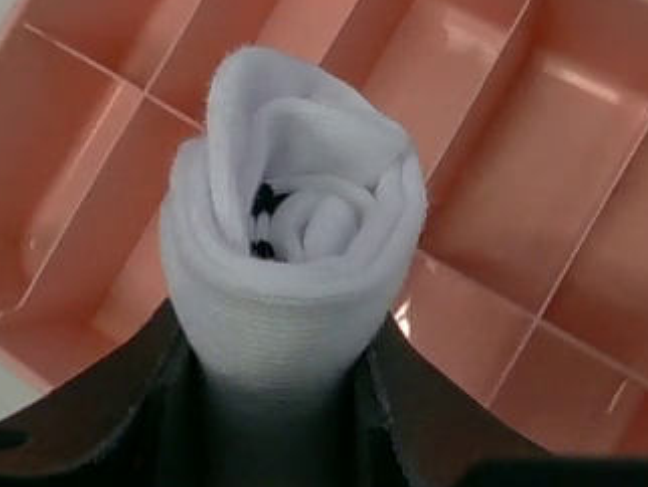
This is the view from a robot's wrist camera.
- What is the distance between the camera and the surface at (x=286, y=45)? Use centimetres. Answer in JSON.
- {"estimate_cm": 37.5}
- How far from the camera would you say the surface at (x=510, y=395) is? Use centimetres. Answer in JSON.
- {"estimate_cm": 33.8}
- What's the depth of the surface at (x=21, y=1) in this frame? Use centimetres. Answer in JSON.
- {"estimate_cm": 32.0}
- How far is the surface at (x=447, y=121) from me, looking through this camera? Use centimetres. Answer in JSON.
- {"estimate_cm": 35.4}
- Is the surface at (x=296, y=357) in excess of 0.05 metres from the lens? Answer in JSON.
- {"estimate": true}
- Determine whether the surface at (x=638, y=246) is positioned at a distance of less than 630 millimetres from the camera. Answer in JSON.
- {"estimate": true}
